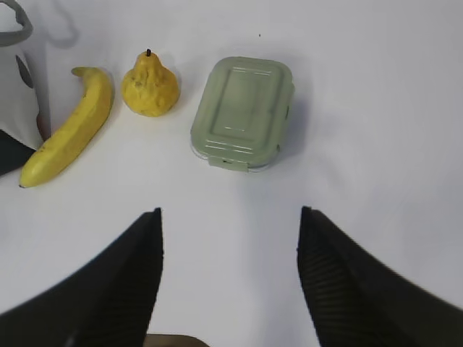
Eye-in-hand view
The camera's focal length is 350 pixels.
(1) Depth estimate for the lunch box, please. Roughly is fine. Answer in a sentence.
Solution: Along the camera's viewing axis, the lunch box is 407 mm out.
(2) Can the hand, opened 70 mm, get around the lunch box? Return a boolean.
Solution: false
